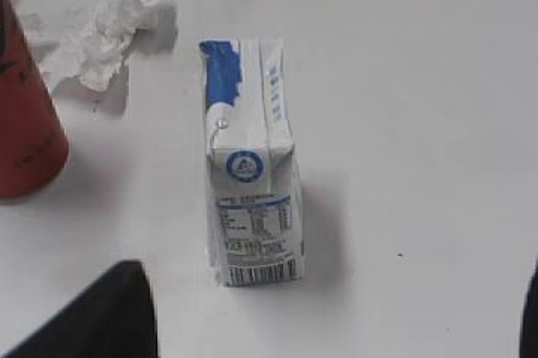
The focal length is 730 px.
Operator: The gripper tips — how far from the milk near (252, 165)?
A: 1.9 centimetres
B: 3.9 centimetres
C: 16.8 centimetres
D: 8.1 centimetres
Robot: C
